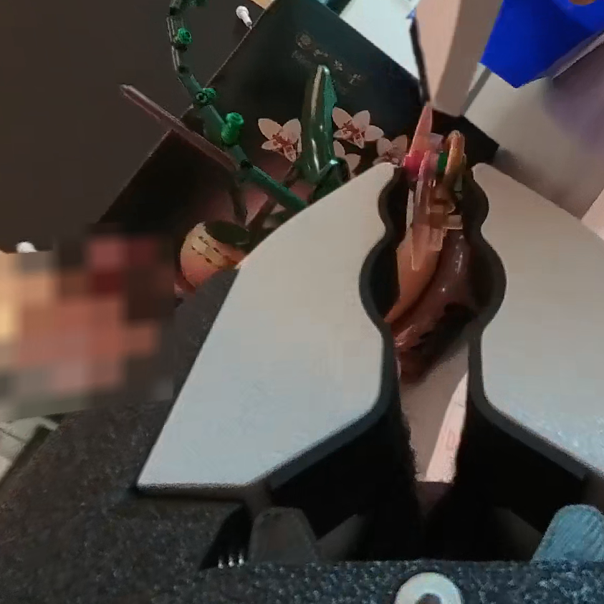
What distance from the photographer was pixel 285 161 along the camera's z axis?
15.18 inches

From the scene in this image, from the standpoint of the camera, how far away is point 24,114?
51.3 cm

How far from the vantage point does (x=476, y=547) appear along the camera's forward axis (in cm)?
17.8

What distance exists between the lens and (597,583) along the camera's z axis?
0.051m

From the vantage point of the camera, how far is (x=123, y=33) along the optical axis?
19.94 inches

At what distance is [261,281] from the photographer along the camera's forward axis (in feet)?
0.316

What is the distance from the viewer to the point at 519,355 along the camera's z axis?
0.076 metres
